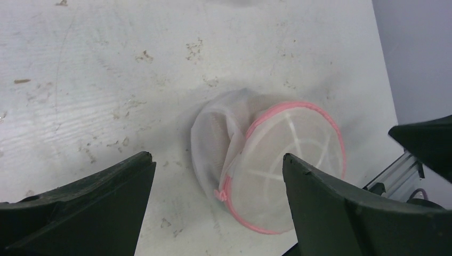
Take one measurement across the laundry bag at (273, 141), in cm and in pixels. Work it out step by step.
Actual span: about 14.2 cm
Edge pixels: (216, 199), (312, 104)
Span in pixels = sqrt((312 - 216)^2 + (199 - 104)^2) = 135 px
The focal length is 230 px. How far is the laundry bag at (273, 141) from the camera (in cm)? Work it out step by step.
Depth = focal length * actual span / span in pixels = 230 * 14.2 / 135 = 24.2 cm
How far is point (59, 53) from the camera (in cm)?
23.9
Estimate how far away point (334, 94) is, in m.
0.47
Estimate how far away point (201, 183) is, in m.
0.29
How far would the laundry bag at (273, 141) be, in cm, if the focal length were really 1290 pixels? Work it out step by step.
Depth = focal length * actual span / span in pixels = 1290 * 14.2 / 135 = 135.7 cm
